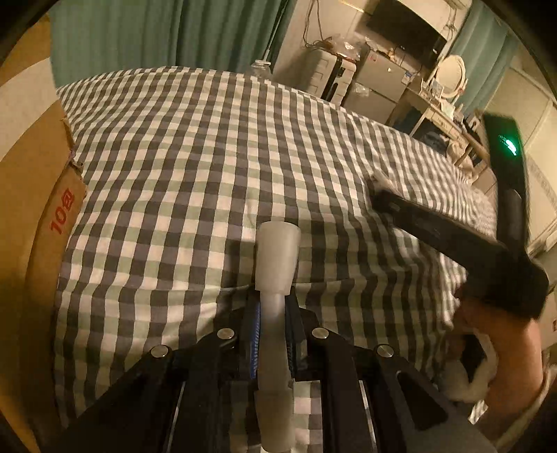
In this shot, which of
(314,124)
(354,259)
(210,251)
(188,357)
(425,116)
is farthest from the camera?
(425,116)

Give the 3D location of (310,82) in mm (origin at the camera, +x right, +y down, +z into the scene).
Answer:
(261, -1012, 1115)

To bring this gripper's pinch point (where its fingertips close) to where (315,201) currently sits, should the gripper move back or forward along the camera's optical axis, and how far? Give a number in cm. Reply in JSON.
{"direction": "forward", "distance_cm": 2.2}

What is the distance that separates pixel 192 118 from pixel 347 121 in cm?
18.3

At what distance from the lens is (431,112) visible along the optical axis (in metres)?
1.086

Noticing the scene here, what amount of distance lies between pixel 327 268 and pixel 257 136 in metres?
0.125

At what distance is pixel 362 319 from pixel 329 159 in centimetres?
14.1

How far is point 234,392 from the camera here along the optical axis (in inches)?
3.44

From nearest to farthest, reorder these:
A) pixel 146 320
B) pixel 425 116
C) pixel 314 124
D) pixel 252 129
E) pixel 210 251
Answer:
1. pixel 146 320
2. pixel 210 251
3. pixel 252 129
4. pixel 314 124
5. pixel 425 116

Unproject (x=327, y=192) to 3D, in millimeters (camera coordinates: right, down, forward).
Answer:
(45, -35, 162)

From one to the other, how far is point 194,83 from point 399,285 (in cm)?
28.2

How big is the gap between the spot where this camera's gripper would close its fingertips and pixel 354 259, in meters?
0.062

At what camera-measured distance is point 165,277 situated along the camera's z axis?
103mm

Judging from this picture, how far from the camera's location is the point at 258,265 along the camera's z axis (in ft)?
0.360

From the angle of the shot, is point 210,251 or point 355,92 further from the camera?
point 355,92

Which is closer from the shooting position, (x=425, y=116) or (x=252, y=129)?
(x=252, y=129)

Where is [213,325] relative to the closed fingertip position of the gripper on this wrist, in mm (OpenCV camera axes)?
(-28, 10, -32)

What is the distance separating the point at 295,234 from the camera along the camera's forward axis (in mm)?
112

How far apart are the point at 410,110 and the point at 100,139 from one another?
78.52 inches

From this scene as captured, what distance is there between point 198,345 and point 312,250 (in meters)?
0.090

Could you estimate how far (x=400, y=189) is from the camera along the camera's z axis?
0.205 meters

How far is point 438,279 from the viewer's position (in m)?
0.146

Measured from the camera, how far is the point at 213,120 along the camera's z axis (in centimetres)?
16.8

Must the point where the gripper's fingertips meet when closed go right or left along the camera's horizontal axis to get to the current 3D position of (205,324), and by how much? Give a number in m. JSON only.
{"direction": "left", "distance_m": 0.032}

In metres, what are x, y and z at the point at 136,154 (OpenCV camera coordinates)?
(-0.103, -0.064, 0.133)

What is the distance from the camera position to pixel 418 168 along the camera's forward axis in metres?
0.231
